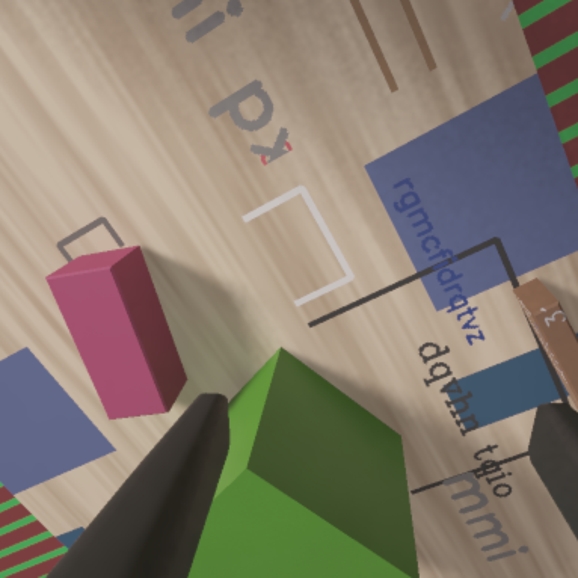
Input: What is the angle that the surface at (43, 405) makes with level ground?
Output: 0°
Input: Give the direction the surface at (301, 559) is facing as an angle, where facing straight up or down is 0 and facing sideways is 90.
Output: 0°
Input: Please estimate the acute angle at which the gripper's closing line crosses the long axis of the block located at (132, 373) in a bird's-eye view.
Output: 78°
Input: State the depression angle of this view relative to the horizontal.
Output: 65°
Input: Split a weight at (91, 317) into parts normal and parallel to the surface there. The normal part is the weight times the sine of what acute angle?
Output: 90°
